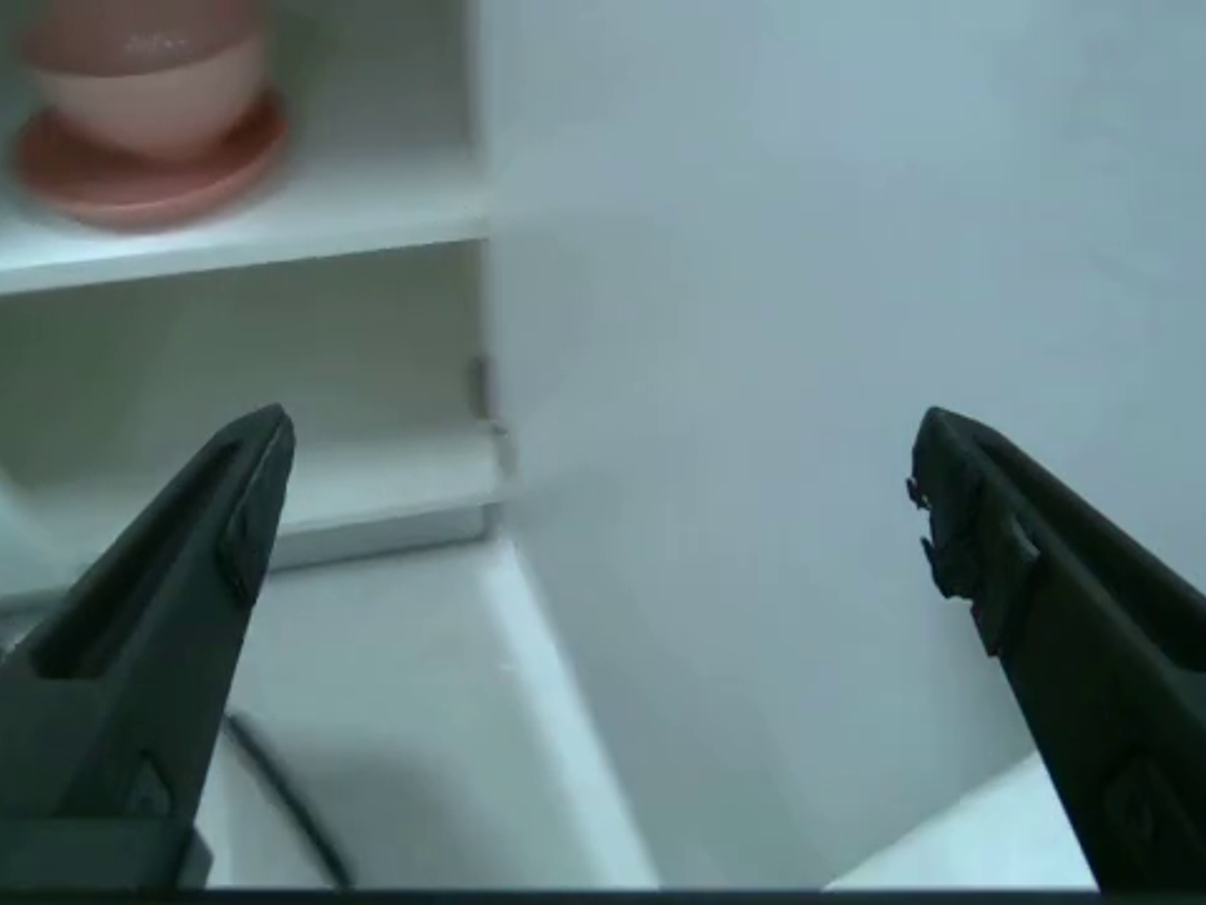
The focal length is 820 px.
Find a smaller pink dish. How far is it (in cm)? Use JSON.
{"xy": [114, 189], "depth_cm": 48.6}
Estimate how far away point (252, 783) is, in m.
0.701
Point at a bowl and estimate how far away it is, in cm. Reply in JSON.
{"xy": [136, 51], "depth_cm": 53.1}
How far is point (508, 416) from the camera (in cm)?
62.5
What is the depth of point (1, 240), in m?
0.482
